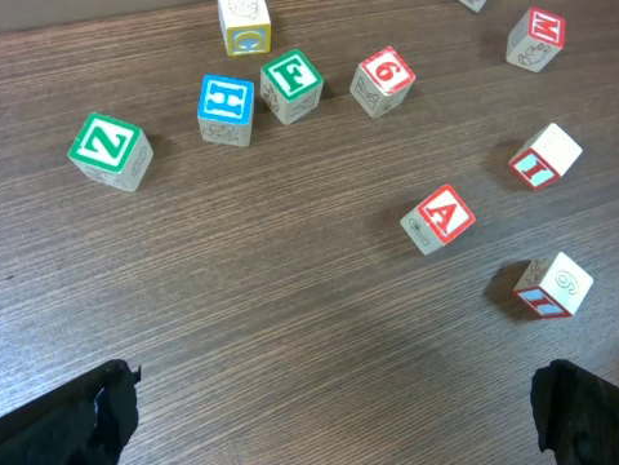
Q1. how far is it the spot at (551, 45) to the spot at (206, 330)
In cm, please.
A1. 31.2 cm

Q2. For the log: distance between the spot at (71, 406) and the spot at (480, 208) in cm?
A2. 27.0 cm

Q3. Which is closest to the camera between the spot at (480, 208) and the spot at (98, 305)?
A3. The spot at (98, 305)

Q4. Please estimate how far the spot at (499, 34) lies from the spot at (4, 434). In cm, please.
A4. 38.6 cm

Q5. Estimate how far from the lens the spot at (551, 45) is. In cm, please.
A5. 29.6 cm

Q6. Can you tell how far the spot at (4, 434) is from the camera in cm?
A6. 6.6 cm

Q7. For this image, determine the depth of the spot at (71, 406). In cm, please.
A7. 7.8 cm

